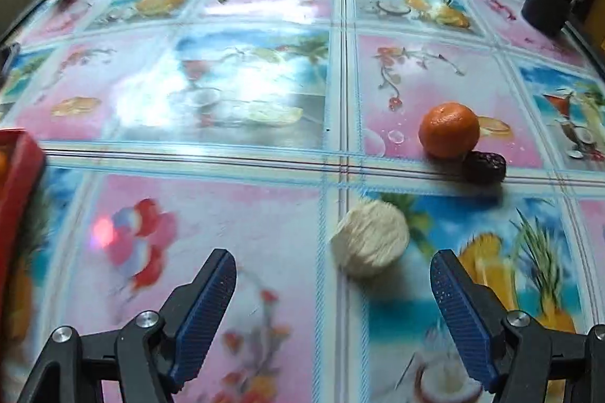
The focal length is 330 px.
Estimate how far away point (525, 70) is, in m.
0.25
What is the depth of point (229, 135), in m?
0.18
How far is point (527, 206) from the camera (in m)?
0.17
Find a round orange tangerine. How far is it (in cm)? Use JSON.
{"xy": [449, 130], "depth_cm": 16.2}
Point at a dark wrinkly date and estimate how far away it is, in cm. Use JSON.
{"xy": [484, 168], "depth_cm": 16.0}
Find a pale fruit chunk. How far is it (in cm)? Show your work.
Pixel: (370, 240)
Edges: (346, 215), (394, 263)
Apparent span = √((394 - 346)² + (263 - 215)²) = 68 px
Actual span ≈ 2.7 cm
Depth = focal length × actual span / apparent span = 330 × 2.7 / 68 = 13.1 cm
